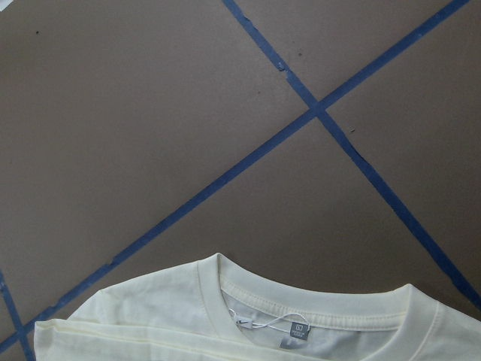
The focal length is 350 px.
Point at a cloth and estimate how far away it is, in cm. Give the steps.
Position in the image: (204, 310)
Opposite edges: (80, 307), (449, 307)
Span in the image = 449 − 80 = 369 px
Real span ≈ 33.8 cm
Distance from the camera = focal length × real span / span in the image = 350 × 33.8 / 369 = 32.1 cm
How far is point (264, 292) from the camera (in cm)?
30.9
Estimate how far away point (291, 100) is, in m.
0.340
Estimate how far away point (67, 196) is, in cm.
39.2
